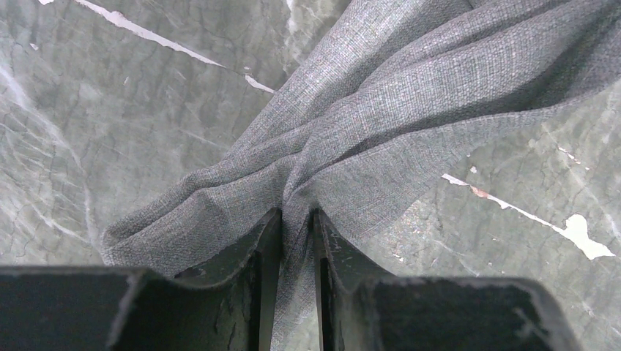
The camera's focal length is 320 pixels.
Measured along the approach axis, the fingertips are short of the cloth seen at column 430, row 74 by 3 centimeters.
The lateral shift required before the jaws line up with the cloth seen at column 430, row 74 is 5 centimeters to the right.
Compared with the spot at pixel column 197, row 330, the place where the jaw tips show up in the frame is higher.
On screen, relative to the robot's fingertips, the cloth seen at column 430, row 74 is higher.
